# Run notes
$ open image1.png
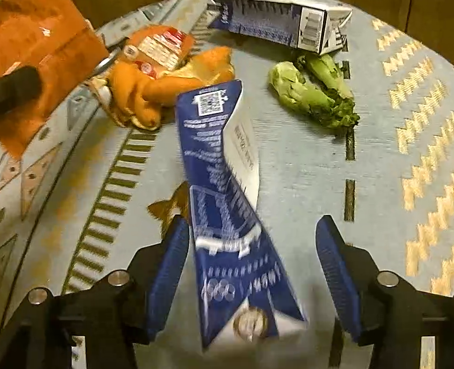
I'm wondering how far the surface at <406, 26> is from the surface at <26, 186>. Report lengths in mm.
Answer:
The segment joining the surface at <26, 186> and the surface at <406, 26> has a length of 572 millimeters.
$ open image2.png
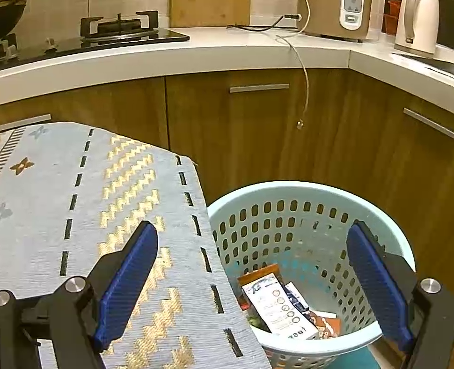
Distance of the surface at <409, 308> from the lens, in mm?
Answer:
The photo places the surface at <409, 308> at a depth of 64 millimeters.
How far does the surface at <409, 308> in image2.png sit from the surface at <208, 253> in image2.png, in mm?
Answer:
Measured point to point, the surface at <208, 253> in image2.png and the surface at <409, 308> in image2.png are 203 millimeters apart.
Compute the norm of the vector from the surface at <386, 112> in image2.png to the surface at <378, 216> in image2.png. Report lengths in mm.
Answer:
The real-world distance between the surface at <386, 112> in image2.png and the surface at <378, 216> in image2.png is approximately 337 millimeters.
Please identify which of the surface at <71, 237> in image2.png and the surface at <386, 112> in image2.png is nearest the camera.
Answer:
Out of the surface at <71, 237> in image2.png and the surface at <386, 112> in image2.png, closest to the camera is the surface at <71, 237> in image2.png.
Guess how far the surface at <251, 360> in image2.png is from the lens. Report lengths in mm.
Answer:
The photo places the surface at <251, 360> in image2.png at a depth of 174 millimeters.
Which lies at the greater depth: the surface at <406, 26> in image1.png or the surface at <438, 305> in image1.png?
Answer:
Between the surface at <406, 26> in image1.png and the surface at <438, 305> in image1.png, the more distant from the lens is the surface at <406, 26> in image1.png.
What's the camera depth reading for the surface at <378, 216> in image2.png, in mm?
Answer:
The estimated depth of the surface at <378, 216> in image2.png from the camera is 356 millimeters.
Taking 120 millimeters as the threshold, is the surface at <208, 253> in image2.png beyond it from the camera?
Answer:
yes
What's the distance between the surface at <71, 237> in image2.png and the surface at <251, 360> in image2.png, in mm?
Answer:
The surface at <71, 237> in image2.png and the surface at <251, 360> in image2.png are 184 millimeters apart.
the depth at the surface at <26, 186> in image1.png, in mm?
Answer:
The camera sees the surface at <26, 186> in image1.png at a depth of 232 millimeters.
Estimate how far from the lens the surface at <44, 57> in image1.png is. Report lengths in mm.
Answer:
The range from the camera to the surface at <44, 57> in image1.png is 133 millimeters.
